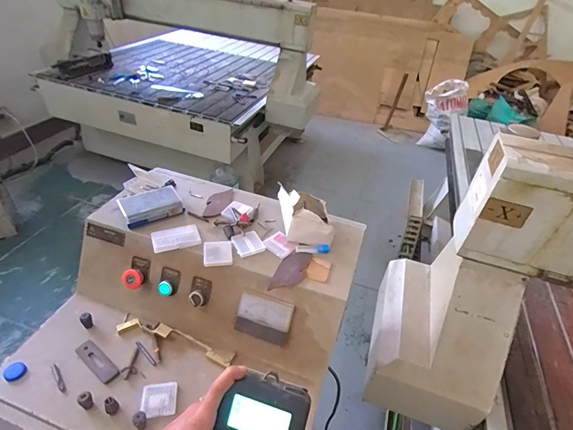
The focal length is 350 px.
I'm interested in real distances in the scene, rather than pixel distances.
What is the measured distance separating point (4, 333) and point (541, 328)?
7.420ft

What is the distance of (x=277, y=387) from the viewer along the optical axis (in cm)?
42.1

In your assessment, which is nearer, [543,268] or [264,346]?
[264,346]

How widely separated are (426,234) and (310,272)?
1918mm

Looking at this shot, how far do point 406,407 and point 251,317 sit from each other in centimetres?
52.9

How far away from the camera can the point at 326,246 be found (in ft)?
2.25

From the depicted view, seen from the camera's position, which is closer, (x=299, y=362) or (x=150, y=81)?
(x=299, y=362)

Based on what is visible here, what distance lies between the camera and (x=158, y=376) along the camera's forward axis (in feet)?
2.03

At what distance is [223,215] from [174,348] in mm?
281

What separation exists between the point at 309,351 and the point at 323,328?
0.05 metres

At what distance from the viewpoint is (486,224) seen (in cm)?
71.5

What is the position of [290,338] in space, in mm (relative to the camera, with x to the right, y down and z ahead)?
(8, 225, 631)

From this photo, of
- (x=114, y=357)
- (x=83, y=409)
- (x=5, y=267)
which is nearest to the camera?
(x=83, y=409)

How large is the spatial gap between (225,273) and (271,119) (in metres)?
1.80

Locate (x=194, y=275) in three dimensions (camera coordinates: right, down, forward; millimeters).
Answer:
(-176, 116, 664)

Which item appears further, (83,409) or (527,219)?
(527,219)

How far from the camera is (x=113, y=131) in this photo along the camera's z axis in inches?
91.85

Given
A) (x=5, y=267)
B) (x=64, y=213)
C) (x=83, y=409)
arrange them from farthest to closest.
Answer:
(x=64, y=213), (x=5, y=267), (x=83, y=409)

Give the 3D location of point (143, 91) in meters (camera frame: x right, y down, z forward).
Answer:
(-0.942, -0.815, 2.281)

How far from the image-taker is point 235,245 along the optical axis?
0.67 meters

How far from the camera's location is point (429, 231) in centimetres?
231.4

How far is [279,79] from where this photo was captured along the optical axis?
2236 millimetres

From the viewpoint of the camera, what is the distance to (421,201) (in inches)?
93.33
